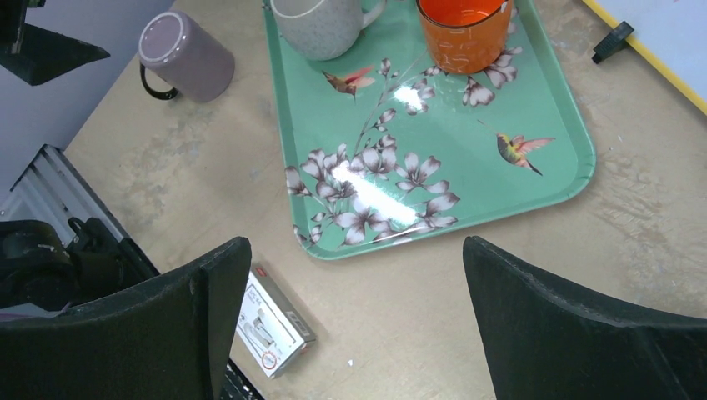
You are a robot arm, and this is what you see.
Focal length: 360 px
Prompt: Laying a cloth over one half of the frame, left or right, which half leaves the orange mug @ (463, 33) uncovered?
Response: left

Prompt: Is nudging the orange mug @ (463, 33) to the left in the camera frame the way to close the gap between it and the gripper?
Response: yes

